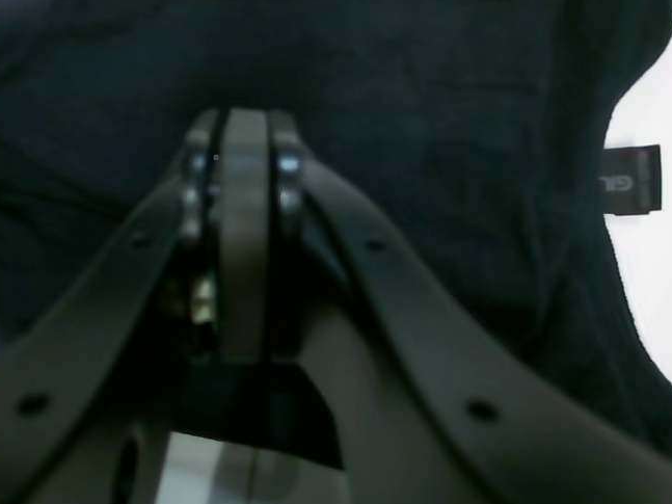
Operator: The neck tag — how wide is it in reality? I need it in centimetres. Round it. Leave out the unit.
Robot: 2
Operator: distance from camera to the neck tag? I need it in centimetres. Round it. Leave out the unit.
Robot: 18
